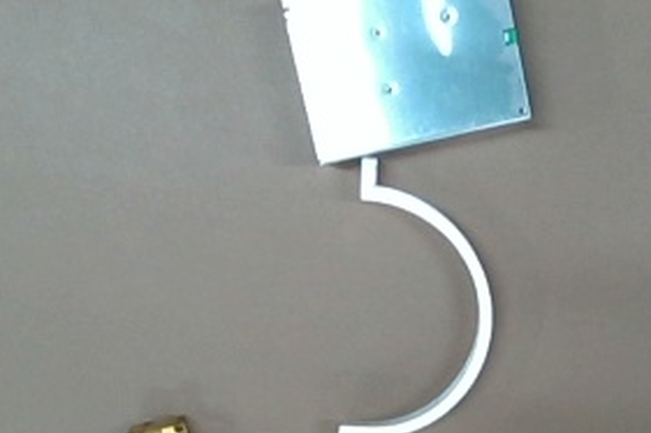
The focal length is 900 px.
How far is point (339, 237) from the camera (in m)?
0.586
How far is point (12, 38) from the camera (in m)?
0.564
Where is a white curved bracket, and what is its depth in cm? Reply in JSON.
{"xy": [357, 431], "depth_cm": 58.6}
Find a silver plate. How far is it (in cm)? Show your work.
Pixel: (404, 54)
Edge pixels: (299, 82), (516, 32)
Size in the image = sqrt((516 - 299)^2 + (82 - 32)^2) = 223 px
Real size ≈ 13.0 cm
Depth = focal length * real size / size in the image = 900 * 13.0 / 223 = 52.5 cm
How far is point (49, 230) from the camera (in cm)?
58.8
